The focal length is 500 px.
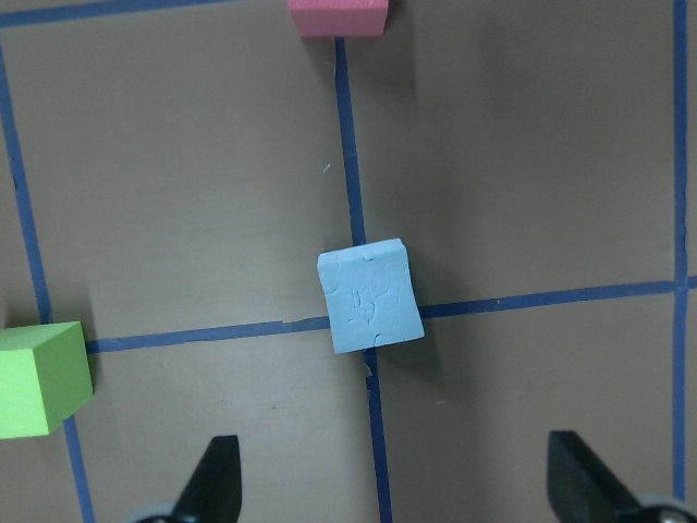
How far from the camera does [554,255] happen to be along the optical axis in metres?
0.33

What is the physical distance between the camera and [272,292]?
336mm

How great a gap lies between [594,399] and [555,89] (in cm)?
20.9

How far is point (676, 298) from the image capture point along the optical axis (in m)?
0.34

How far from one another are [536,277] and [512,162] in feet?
0.25

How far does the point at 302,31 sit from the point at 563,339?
0.855 feet

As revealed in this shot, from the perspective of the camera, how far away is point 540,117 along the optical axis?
0.32 m

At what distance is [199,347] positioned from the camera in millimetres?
342

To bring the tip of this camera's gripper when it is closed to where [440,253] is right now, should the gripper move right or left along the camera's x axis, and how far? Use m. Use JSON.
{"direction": "right", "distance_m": 0.046}

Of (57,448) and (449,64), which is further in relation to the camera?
(57,448)

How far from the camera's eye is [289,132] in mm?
320

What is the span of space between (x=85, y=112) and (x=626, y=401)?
0.41 meters

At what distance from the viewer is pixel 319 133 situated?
31.9 cm

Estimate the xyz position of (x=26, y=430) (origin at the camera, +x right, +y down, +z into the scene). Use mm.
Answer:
(-204, 106, 313)

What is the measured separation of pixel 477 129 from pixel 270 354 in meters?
0.20

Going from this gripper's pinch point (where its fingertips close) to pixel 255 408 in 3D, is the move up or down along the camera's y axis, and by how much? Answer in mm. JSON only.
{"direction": "down", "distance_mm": 44}

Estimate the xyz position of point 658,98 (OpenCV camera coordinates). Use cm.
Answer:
(19.3, -10.2, 31.7)

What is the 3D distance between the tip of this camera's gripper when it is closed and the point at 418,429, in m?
0.20

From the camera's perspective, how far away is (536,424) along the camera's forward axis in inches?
13.79

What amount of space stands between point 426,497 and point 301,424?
104 millimetres

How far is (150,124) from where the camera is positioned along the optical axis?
320 millimetres

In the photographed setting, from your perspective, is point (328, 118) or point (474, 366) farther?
point (474, 366)

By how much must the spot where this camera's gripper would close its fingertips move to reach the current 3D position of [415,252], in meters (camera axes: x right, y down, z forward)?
(0.029, -0.064, 0.172)

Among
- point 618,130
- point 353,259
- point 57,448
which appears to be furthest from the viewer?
point 57,448

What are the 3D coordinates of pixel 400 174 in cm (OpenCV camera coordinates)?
(3.0, -5.5, 32.4)

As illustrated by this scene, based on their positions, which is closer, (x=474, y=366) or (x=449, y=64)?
(x=449, y=64)

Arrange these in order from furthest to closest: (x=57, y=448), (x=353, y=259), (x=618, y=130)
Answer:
(x=57, y=448) → (x=618, y=130) → (x=353, y=259)
